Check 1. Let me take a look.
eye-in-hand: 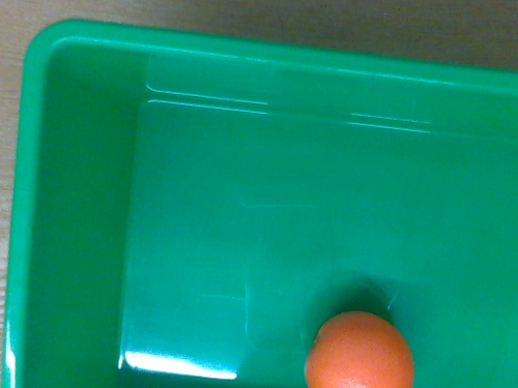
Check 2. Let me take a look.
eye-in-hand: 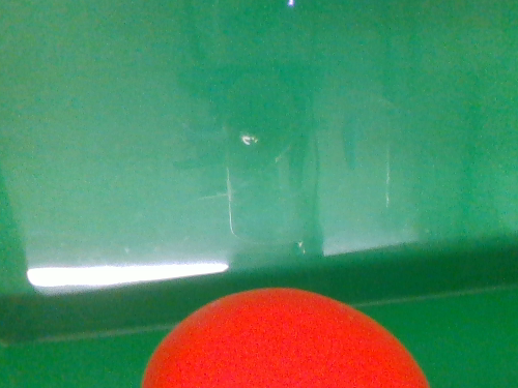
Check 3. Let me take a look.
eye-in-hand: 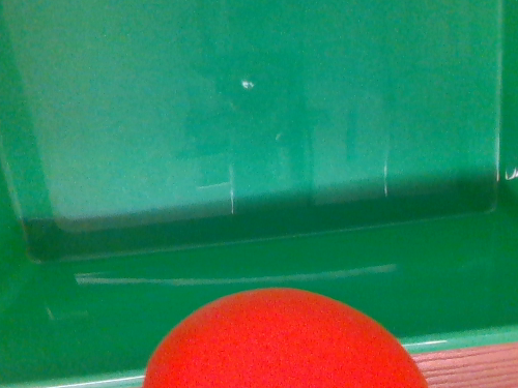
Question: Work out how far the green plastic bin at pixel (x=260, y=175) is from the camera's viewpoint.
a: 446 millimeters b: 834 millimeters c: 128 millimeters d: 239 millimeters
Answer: a

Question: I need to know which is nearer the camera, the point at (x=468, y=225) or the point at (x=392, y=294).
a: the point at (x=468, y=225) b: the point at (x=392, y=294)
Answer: b

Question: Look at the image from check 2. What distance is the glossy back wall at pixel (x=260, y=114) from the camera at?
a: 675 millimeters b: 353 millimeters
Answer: b

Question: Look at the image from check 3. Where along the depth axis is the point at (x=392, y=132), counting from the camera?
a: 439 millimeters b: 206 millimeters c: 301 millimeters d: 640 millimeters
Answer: a

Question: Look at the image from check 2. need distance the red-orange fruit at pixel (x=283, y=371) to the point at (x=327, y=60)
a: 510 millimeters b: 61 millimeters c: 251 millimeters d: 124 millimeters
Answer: c

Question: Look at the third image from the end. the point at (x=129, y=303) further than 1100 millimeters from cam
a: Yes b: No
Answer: b

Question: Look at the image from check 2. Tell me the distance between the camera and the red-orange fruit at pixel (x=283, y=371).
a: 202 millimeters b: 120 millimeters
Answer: b

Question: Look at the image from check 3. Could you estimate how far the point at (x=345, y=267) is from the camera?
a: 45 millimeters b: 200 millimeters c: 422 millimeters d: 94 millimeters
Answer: c

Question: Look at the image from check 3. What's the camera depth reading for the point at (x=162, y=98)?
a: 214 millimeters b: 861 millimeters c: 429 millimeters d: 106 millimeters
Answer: c

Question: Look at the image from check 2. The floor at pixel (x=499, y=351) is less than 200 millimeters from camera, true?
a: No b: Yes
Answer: a

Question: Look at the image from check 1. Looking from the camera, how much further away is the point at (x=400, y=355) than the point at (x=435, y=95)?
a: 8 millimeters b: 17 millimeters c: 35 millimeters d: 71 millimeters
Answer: d

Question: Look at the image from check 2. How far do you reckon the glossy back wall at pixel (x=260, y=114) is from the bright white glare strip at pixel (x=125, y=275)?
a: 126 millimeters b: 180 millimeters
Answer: a

